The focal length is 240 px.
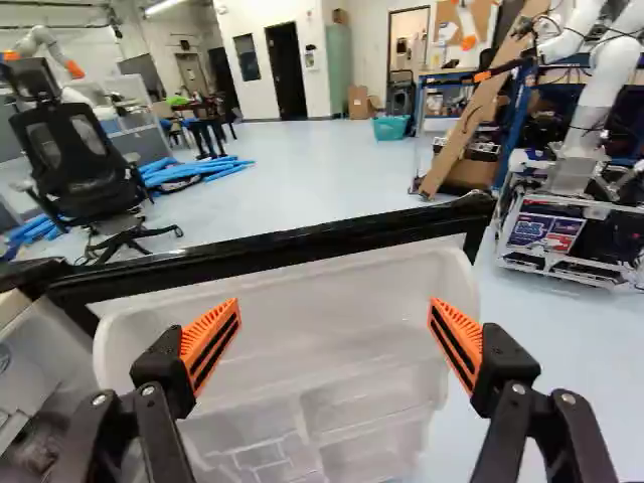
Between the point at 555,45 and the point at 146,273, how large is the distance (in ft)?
4.747

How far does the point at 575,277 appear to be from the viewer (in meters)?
1.137

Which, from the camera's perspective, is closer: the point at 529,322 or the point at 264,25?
the point at 529,322

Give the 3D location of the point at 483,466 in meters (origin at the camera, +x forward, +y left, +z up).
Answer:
(0.078, -0.050, -0.072)

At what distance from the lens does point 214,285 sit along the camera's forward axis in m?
0.239

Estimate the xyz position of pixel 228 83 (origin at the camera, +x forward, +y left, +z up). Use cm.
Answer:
(647.1, 281.7, 457.5)

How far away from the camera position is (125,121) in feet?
8.418

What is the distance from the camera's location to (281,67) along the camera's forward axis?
18.796ft

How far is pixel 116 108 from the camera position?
194.5cm

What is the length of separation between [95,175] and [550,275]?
8.330 ft

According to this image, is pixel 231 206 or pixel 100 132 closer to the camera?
pixel 100 132

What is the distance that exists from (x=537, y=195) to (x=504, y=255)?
323 mm

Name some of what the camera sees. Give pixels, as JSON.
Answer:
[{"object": "white door shelves", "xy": [332, 312]}]

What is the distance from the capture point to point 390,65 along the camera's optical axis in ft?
17.226

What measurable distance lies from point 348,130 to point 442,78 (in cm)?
181.3

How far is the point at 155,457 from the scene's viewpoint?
80 millimetres

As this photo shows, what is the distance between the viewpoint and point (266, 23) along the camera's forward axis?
5.309 m

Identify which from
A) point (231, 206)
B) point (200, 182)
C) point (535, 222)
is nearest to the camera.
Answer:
point (535, 222)
